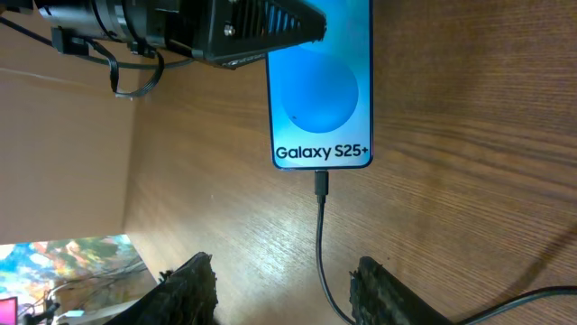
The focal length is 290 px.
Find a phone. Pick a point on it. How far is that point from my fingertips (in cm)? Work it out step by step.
Where the fingertips would meet: pixel (285, 269), depth ≈ 9.5 cm
Phone: pixel (319, 71), depth ≈ 20.6 cm
Ahead = object depth - fingertip depth = 20.6 - 9.5 = 11.1 cm
Right of the fingertips ≈ 2.4 cm
Down from the fingertips ≈ -9.8 cm
Straight-line distance = √(ahead² + right² + down²) = √(11.1² + 2.4² + (-9.8)²) = 15.0 cm
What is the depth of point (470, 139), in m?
0.205
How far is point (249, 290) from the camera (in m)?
0.386
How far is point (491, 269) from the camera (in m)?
0.193
